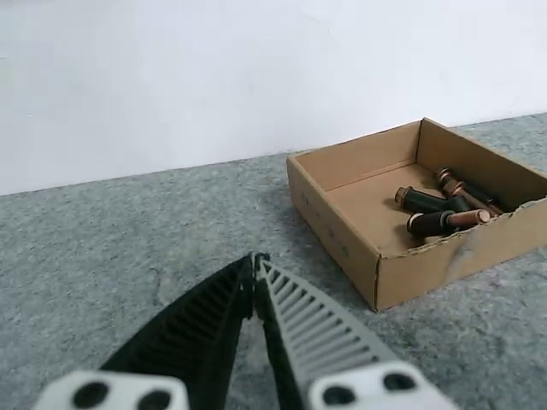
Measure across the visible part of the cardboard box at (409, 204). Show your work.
Actual span ~ 16.0 cm
Endpoints: (319, 240), (516, 163)
Apparent span = sqrt((516 - 319)**2 + (240 - 163)**2) = 212 px
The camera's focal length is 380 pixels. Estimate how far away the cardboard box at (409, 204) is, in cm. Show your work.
Distance = focal length * actual span / apparent span = 380 * 16.0 / 212 = 28.7 cm
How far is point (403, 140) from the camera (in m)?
0.384
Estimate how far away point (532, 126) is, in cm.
44.1
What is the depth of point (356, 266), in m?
0.255
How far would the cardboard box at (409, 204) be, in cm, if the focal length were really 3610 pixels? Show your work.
Distance = focal length * actual span / apparent span = 3610 * 16.0 / 212 = 272.5 cm
